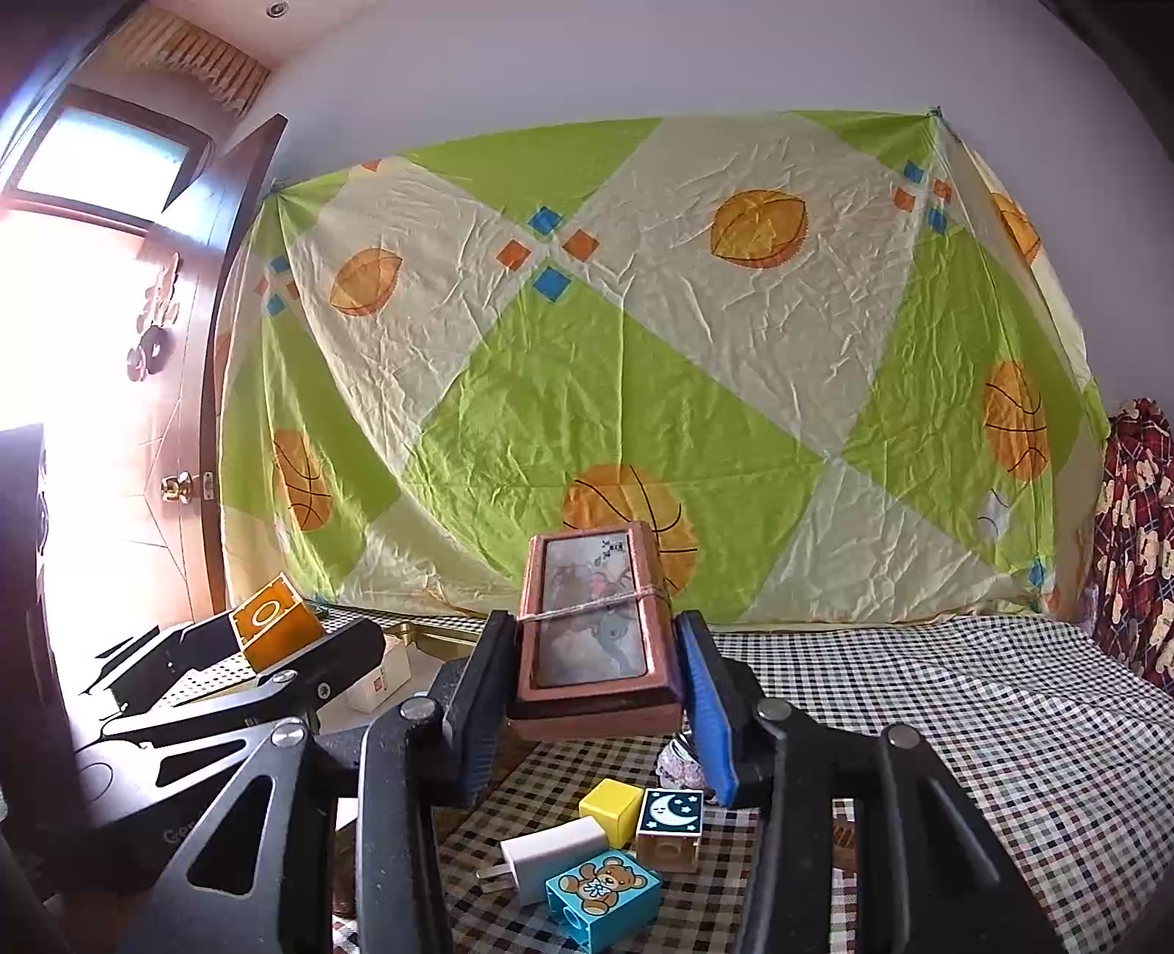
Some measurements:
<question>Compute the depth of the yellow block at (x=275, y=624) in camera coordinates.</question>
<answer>4.9 inches, roughly.</answer>
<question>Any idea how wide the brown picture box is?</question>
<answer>It measures about 1.5 inches.</answer>
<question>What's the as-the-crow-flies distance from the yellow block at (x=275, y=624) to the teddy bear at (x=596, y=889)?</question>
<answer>They're about 6.4 inches apart.</answer>
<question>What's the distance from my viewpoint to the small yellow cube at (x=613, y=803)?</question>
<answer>Its depth is about 7.9 inches.</answer>
